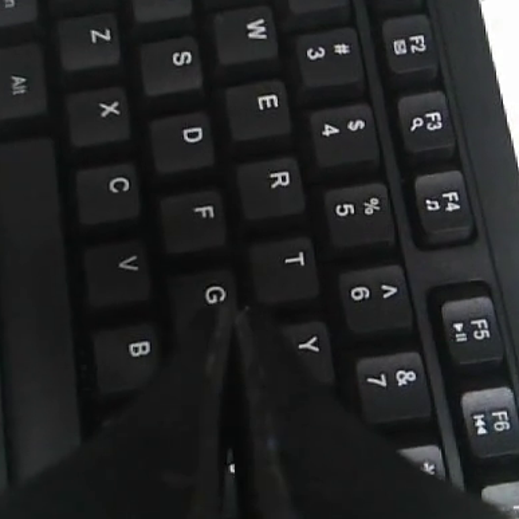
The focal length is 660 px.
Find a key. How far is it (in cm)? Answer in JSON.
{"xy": [392, 381], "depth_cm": 14.2}
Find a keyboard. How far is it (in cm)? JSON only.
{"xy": [187, 111], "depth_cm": 15.7}
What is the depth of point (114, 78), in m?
0.161
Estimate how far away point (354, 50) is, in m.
0.156
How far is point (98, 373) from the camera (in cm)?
14.6
